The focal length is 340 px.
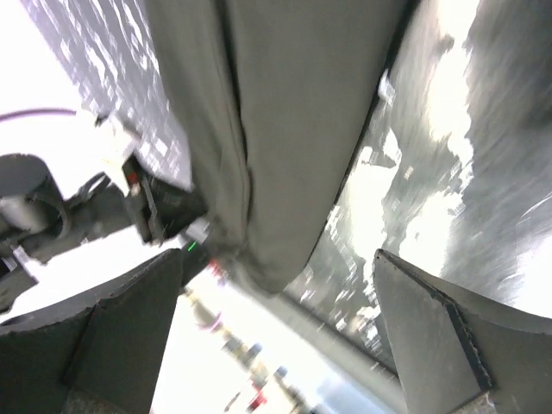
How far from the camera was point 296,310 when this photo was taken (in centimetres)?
50.7

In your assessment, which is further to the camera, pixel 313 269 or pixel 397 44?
pixel 313 269

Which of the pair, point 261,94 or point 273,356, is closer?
point 261,94

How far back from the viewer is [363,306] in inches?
13.40

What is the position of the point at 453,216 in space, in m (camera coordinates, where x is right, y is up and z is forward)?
(0.098, -0.003, 0.189)

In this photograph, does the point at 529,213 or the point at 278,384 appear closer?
the point at 529,213

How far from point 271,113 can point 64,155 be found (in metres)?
0.652

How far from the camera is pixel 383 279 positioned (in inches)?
5.26

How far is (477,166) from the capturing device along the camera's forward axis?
0.161 metres

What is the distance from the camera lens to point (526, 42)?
0.119m

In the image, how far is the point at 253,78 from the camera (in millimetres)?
239

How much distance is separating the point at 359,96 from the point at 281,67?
58 millimetres

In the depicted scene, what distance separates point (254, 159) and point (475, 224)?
0.188m

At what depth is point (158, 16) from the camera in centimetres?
27.8

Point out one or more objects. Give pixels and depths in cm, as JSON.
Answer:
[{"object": "cloth", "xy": [293, 103], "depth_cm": 22.5}]

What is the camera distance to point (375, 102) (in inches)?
7.08

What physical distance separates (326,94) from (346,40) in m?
0.036

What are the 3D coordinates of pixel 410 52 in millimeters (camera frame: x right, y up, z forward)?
(59, 71, 149)
